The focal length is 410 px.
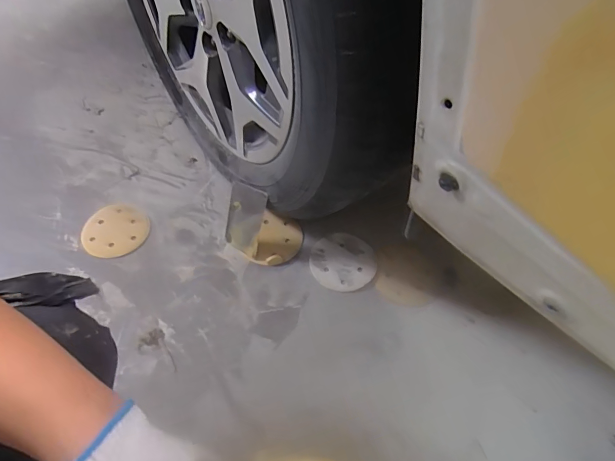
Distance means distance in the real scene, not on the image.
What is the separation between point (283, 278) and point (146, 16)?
542 millimetres

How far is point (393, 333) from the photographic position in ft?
2.14

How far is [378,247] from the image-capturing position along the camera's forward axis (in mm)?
738

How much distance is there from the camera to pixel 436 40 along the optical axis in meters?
0.26

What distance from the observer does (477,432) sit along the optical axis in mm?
571

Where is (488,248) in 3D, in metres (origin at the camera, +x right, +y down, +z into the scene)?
(0.156, 0.015, 0.350)

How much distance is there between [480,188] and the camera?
300mm

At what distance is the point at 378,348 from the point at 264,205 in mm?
291

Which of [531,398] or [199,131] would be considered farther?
[199,131]

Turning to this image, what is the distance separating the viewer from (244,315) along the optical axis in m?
0.67

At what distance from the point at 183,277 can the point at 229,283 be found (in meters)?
0.08

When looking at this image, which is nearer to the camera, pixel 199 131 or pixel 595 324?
pixel 595 324

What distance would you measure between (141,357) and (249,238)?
25.2 cm

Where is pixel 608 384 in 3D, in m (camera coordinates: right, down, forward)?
(0.451, 0.231, 0.607)

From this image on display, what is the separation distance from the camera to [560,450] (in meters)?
0.56

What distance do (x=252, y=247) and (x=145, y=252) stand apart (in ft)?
0.64

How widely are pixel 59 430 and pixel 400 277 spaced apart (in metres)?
0.55

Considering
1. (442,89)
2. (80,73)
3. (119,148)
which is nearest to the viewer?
(442,89)

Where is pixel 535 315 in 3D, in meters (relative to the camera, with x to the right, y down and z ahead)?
(0.374, 0.139, 0.664)

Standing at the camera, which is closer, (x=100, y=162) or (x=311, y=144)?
(x=311, y=144)

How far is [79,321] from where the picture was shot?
374mm

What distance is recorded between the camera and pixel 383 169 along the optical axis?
0.50m

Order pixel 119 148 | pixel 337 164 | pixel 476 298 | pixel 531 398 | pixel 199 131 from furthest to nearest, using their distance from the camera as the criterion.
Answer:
pixel 119 148 → pixel 199 131 → pixel 476 298 → pixel 531 398 → pixel 337 164
